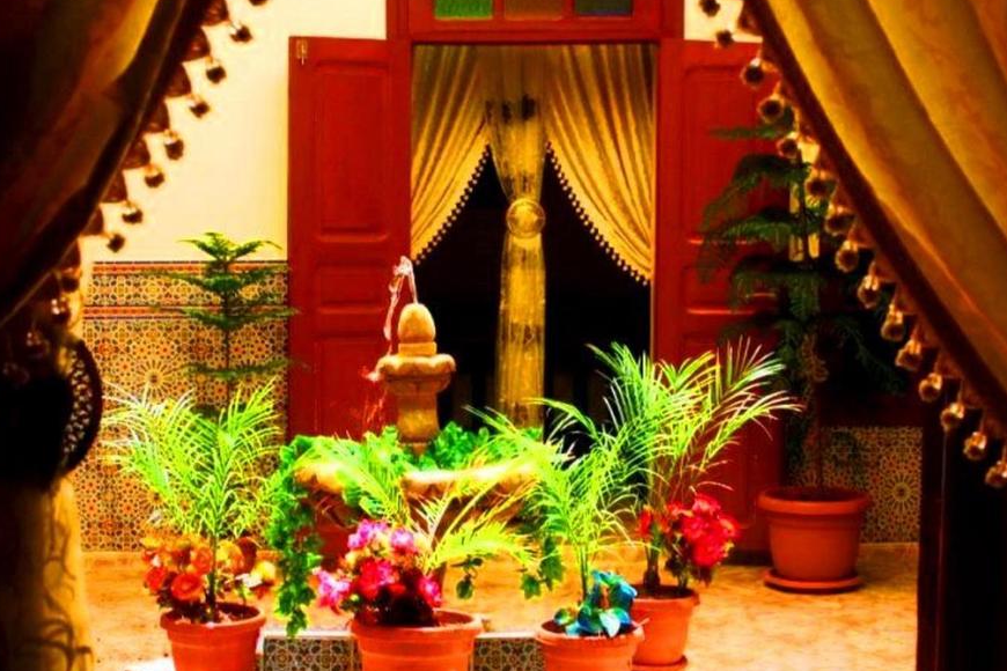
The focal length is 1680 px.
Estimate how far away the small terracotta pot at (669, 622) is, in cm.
436.7
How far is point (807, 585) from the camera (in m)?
6.527
